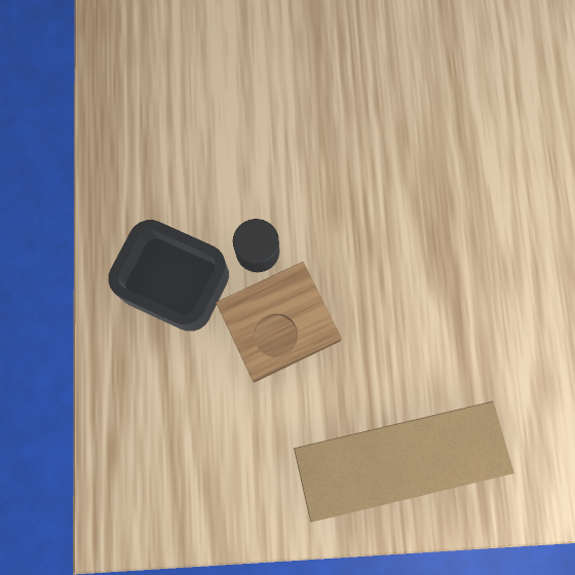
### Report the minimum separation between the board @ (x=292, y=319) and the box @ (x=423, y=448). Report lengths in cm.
6.3

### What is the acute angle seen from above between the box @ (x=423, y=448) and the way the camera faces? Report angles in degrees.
79

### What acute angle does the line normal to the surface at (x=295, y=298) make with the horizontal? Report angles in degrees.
90

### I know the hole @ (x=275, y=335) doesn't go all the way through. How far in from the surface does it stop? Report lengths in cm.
0.8

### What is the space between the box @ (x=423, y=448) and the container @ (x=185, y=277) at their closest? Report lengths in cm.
12.8

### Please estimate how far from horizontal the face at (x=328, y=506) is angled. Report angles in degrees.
0

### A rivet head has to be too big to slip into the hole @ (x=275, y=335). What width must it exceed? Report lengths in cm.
3.7

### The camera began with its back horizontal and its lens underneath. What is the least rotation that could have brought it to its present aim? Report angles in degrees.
12

